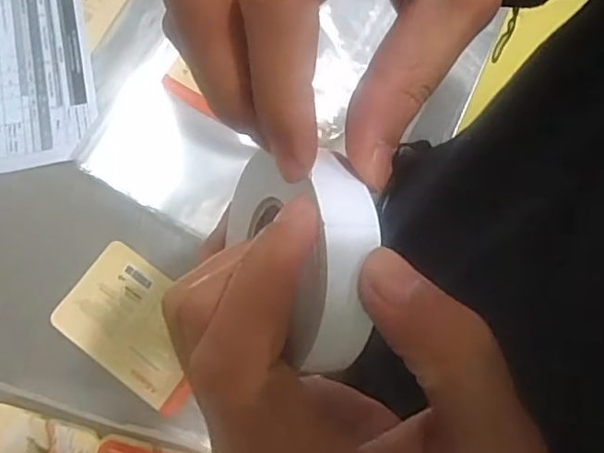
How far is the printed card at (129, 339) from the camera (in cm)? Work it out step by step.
Opposite edges: (68, 292), (189, 393)
True size ≈ 13.1 cm
Apparent size = √((189 - 68)² + (393 - 292)²) = 158 px
Focal length ≈ 580 px
Distance from the camera = focal length × true size / apparent size = 580 × 13.1 / 158 = 48.1 cm
